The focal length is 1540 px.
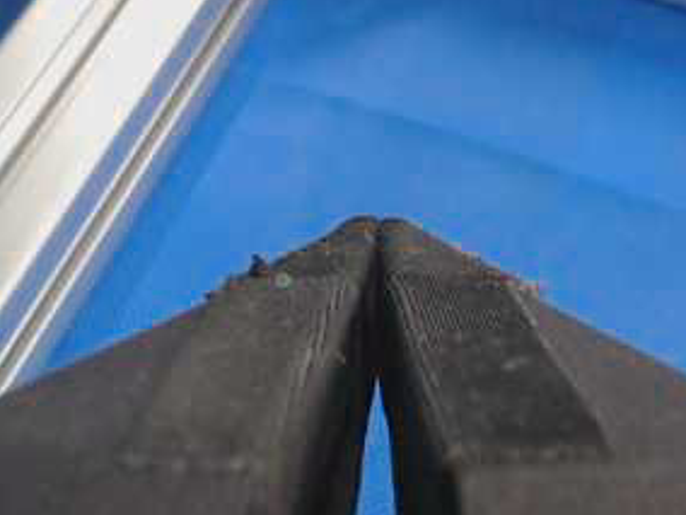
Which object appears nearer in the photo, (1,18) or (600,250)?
(600,250)

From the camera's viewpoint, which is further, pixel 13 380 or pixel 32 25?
pixel 32 25

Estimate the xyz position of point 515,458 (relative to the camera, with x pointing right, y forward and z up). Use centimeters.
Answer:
(0.9, 7.8, -1.0)

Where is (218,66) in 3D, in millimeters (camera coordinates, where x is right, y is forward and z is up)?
(-25, 314, 39)

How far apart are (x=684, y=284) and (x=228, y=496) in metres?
0.225

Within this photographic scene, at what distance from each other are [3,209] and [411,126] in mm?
88

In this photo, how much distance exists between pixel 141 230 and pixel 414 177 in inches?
2.14

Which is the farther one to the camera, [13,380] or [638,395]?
[13,380]

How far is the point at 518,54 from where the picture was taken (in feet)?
1.071

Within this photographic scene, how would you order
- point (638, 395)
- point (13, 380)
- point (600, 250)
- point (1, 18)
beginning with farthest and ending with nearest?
point (1, 18) → point (600, 250) → point (13, 380) → point (638, 395)

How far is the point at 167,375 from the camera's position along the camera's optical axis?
93 mm

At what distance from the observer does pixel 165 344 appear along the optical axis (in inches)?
3.95

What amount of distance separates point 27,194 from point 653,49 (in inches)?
5.59

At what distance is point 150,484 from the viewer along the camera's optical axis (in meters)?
0.075

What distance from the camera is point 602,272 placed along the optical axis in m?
0.289

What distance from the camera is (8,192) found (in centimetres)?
26.7

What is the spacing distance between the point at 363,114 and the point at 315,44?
0.076 feet

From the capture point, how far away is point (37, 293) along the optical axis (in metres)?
0.265

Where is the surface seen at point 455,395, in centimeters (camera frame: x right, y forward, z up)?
(0.7, 9.0, -0.8)

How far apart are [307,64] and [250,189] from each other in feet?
0.125

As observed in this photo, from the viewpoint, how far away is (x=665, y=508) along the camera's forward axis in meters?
0.072

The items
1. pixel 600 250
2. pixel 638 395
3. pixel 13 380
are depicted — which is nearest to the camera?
pixel 638 395

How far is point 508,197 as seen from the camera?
30.0cm
